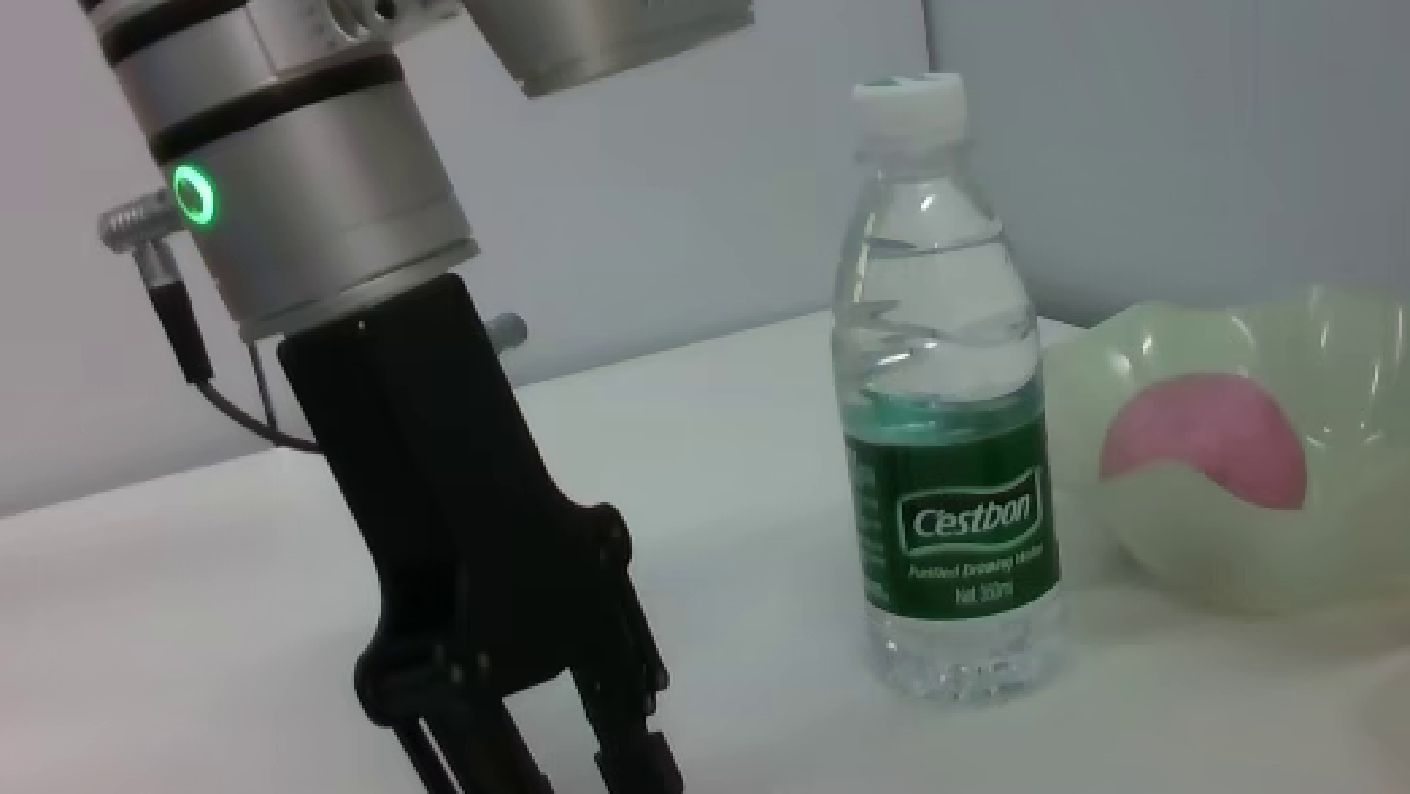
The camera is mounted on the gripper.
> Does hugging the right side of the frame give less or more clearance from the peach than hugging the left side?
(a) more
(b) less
(b)
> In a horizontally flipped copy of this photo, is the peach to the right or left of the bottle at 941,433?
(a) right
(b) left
(b)
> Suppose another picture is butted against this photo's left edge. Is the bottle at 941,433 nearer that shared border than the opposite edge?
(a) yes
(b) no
(b)
